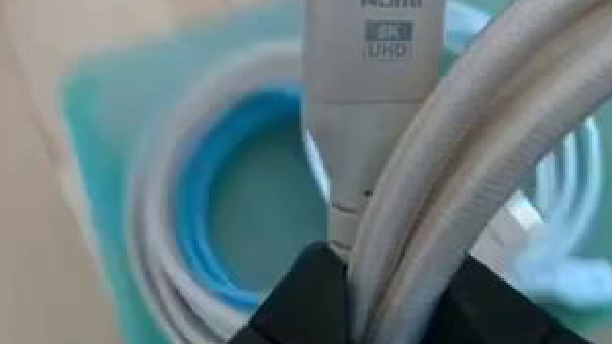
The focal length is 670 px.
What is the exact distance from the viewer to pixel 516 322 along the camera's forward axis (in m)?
0.075

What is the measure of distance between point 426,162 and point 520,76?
1.6 centimetres

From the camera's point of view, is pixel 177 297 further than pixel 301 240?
No

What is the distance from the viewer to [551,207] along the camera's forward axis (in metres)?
0.309

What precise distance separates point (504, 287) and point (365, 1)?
0.136 ft

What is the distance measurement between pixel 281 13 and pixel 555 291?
0.676 feet

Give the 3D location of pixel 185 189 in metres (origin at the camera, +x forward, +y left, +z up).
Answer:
(0.301, 0.054, -0.008)

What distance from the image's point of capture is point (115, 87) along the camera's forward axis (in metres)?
0.360

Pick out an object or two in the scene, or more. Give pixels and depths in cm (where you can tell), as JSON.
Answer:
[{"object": "teal bin", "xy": [113, 109], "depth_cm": 35.4}, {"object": "beige HDMI cable", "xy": [373, 7]}]

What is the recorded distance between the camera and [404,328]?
0.283 feet

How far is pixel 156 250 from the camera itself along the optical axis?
0.276 m

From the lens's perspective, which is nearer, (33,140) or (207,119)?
(207,119)

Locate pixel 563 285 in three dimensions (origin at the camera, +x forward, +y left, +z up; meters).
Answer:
(0.297, -0.115, -0.051)

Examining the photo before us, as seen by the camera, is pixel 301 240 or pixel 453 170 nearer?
pixel 453 170

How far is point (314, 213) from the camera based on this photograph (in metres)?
0.323

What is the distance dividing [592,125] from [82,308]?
0.862ft

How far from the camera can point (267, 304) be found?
81 millimetres

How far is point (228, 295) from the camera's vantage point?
0.273 meters
